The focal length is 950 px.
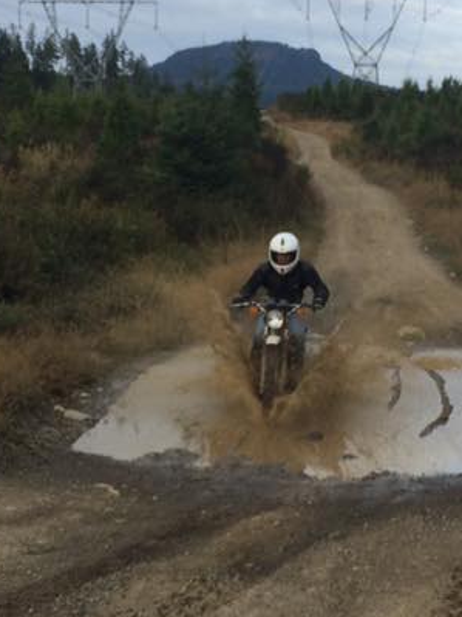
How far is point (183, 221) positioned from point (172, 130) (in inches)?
98.2

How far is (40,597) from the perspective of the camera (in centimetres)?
569

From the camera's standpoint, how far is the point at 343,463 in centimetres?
845

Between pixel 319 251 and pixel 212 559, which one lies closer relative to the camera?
pixel 212 559

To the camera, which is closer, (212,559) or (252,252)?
(212,559)

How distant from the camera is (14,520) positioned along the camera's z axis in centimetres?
694

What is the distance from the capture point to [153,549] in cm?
642

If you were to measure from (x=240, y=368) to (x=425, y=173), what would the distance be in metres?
25.3

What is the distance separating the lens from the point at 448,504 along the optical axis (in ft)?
24.3

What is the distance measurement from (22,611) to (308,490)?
283 centimetres

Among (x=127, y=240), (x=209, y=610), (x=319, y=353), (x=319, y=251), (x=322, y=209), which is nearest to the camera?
(x=209, y=610)

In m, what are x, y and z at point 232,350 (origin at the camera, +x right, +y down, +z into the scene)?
(0.02, 0.47, 10.77)

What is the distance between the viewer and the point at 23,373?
9798 mm

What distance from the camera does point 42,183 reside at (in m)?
18.9

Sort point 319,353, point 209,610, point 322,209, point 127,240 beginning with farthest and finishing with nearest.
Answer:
point 322,209, point 127,240, point 319,353, point 209,610

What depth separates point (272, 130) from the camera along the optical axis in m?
38.8

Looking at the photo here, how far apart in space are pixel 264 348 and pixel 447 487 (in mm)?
2616

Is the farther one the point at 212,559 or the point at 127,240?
the point at 127,240

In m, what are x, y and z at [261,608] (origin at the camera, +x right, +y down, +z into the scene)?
(0.18, 1.74, 5.55)

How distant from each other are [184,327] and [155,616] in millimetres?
8194

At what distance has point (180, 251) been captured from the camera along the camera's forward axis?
1823cm

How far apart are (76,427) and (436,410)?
3.93m

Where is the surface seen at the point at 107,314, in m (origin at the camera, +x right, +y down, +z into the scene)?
(-1.73, 0.08, 13.33)
